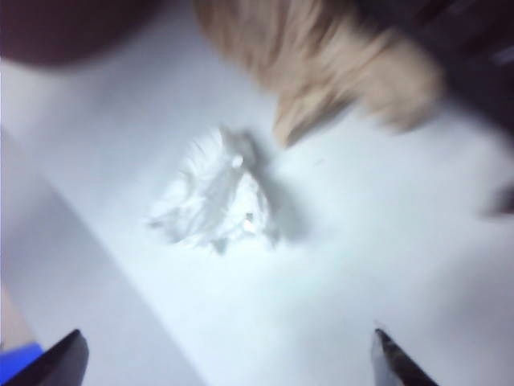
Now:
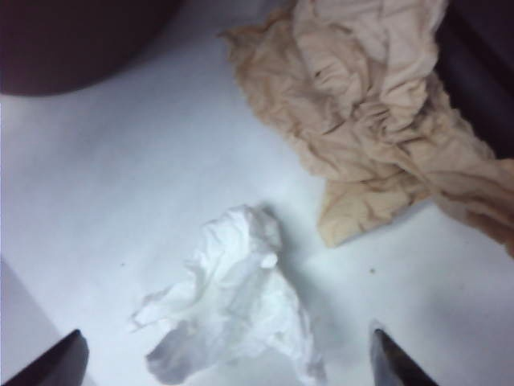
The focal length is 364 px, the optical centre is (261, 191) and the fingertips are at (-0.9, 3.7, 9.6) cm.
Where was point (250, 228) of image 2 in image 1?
[223, 138]
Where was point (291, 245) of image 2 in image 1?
[263, 160]
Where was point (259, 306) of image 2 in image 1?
[233, 198]
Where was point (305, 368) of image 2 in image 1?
[262, 231]
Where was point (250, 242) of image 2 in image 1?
[223, 148]
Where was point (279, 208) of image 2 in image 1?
[253, 133]
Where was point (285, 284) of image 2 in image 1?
[251, 179]
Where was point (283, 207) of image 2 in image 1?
[256, 131]
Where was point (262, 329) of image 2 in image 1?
[235, 212]
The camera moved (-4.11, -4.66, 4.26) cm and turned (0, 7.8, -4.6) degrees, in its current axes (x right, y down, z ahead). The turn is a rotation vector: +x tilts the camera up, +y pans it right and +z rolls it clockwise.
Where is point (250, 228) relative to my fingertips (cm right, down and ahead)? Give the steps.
Same point in image 1: (223, 138)
Lens distortion: small
With the camera's turn undone = (223, 138) rotated by (0, -7.8, 4.6) degrees = (176, 132)
Parallax in y = 132 − 228 = -96 px
Pixels from centre = 132 − 191 = -59 px
Depth = (focal length × move down − pixels from centre × move ahead) / parallax = (364 × (-4.66) − (-59) × 4.26) / (-96) = (-1696.24 − (-251.34)) / (-96) = -1444.9 / (-96) = 15.1 cm
Right of the camera = (x − centre x) × depth / focal length = (250 − 261) × 15.1 / 364 = -0.5 cm
Down from the camera = (y − centre y) × depth / focal length = (228 − 191) × 15.1 / 364 = 1.5 cm
Offset = (right, down, depth) − fingertips = (-0.5, 1.5, 15.1) − (-0.9, 3.7, 9.6) = (0.4, -2.2, 5.5) cm
Between the fingers? no
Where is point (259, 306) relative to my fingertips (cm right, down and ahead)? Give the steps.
Same point in image 1: (233, 198)
Lens distortion: small
With the camera's turn undone = (233, 198) rotated by (0, -7.8, 4.6) degrees = (182, 194)
Parallax in y = 194 − 306 = -112 px
Pixels from centre = 194 − 191 = 3 px
Depth = (focal length × move down − pixels from centre × move ahead) / parallax = (364 × (-4.66) − 3 × 4.26) / (-112) = (-1696.24 − 12.78) / (-112) = -1709.02 / (-112) = 15.3 cm
Right of the camera = (x − centre x) × depth / focal length = (259 − 261) × 15.3 / 364 = -0.1 cm
Down from the camera = (y − centre y) × depth / focal length = (306 − 191) × 15.3 / 364 = 4.8 cm
Offset = (right, down, depth) − fingertips = (-0.1, 4.8, 15.3) − (-0.9, 3.7, 9.6) = (0.8, 1.1, 5.7) cm
Between the fingers? no
